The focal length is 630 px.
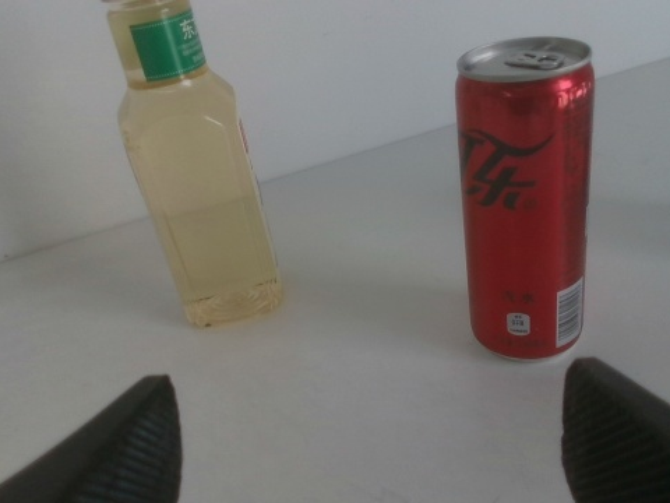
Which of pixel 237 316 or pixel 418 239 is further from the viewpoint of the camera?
pixel 418 239

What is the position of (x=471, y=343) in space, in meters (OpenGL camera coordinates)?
(0.072, -0.049, -0.334)

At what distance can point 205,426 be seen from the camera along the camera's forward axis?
1.033 ft

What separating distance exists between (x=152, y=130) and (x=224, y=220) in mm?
60

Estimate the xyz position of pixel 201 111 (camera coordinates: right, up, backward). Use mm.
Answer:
(-64, 68, -309)

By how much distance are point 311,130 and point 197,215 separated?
0.24 meters

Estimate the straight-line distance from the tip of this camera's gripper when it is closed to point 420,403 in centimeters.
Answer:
19.2

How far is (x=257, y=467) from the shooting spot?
28.7cm

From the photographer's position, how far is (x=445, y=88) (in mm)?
580

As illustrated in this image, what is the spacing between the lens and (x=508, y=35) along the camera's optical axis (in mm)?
575

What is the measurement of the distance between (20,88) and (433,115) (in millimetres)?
341

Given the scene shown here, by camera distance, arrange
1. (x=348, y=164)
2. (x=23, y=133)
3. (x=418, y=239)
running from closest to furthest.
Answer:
(x=418, y=239), (x=23, y=133), (x=348, y=164)

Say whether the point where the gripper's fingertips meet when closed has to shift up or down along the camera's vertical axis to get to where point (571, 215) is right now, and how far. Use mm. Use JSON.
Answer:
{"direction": "up", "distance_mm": 44}

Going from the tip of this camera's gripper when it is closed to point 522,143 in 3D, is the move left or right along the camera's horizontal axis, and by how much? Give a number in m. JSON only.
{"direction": "right", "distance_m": 0.064}

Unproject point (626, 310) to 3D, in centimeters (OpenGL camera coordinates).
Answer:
(15.7, -3.2, -33.6)

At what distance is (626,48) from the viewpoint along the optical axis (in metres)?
0.63

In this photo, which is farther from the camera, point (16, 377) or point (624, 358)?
point (16, 377)

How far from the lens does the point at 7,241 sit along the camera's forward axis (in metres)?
0.53

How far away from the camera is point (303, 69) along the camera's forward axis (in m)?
0.53

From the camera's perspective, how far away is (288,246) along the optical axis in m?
0.46

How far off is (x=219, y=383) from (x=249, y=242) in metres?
0.08

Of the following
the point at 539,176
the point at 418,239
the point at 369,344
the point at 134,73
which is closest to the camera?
the point at 539,176

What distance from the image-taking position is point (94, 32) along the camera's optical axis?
465 mm

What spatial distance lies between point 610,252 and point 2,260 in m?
0.46

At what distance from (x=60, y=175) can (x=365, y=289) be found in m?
0.28

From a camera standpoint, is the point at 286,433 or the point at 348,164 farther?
the point at 348,164

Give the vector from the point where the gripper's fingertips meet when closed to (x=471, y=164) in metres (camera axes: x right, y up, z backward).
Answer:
(0.048, 0.066, -0.144)
